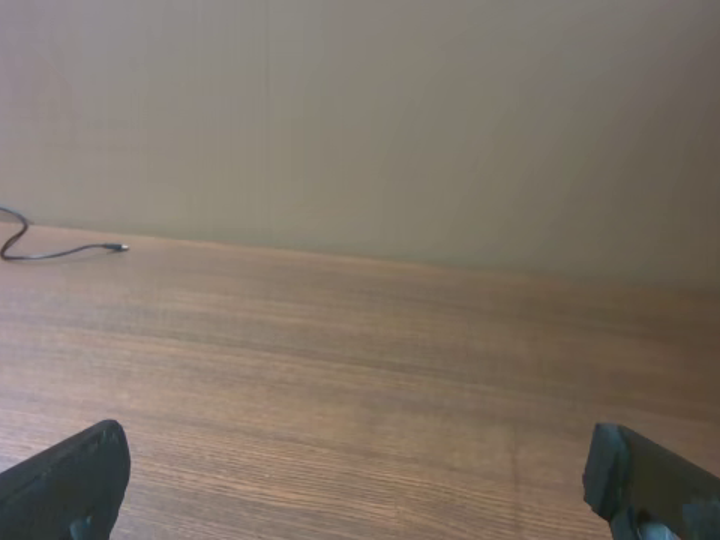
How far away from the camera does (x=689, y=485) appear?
68 millimetres

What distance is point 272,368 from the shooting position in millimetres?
422

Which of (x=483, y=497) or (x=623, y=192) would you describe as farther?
(x=623, y=192)

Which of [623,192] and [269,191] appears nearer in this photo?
[623,192]

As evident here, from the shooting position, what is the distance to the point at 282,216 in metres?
0.65

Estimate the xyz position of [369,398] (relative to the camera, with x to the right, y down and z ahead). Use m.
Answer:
(0.008, 0.103, 0.391)

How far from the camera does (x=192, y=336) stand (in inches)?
18.14

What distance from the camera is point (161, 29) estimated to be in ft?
1.89

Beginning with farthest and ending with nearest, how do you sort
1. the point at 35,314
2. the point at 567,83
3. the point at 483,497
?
the point at 567,83
the point at 35,314
the point at 483,497

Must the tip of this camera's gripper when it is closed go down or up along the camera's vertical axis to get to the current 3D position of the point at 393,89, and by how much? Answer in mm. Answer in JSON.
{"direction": "up", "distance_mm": 244}

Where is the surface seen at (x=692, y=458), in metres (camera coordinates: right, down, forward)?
(0.239, 0.135, 0.343)

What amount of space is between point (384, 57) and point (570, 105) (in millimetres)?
216

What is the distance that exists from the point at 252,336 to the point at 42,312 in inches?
8.67

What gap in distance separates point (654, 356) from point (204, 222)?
561mm

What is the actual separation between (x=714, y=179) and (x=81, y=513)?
66.7cm

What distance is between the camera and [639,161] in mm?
553

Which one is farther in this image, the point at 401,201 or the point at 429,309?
the point at 401,201

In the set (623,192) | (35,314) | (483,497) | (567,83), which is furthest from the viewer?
(623,192)

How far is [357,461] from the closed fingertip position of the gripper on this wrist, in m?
0.26

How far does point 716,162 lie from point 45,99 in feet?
2.71

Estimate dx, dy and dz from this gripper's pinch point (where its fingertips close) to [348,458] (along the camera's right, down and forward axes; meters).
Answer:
(-0.009, 0.095, 0.239)

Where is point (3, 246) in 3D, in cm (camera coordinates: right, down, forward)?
(-46.2, -3.0, 63.1)

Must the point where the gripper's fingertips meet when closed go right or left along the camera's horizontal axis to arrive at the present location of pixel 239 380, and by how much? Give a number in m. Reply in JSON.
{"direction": "left", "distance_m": 0.101}

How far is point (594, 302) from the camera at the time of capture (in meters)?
0.55

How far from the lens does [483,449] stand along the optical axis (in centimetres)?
34.5

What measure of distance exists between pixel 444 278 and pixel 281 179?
24.4cm

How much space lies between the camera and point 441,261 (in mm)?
643
